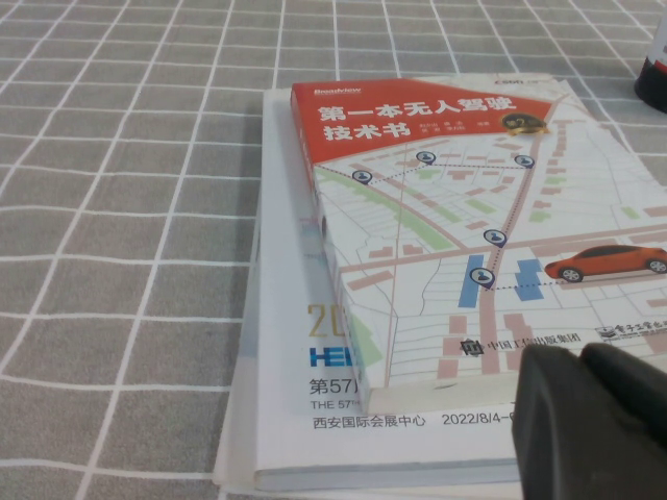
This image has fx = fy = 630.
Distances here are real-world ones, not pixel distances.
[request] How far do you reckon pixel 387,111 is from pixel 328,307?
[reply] 151 millimetres.
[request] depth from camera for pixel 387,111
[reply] 380 millimetres.
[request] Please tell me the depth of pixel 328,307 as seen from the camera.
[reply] 283 millimetres.
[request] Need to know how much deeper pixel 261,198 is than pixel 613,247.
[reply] 60 millimetres.
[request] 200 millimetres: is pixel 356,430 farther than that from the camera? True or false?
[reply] True.
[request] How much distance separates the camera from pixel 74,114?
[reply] 446 millimetres.
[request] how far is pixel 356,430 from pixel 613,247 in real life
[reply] 146 millimetres.
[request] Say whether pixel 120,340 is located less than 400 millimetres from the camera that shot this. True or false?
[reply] True.
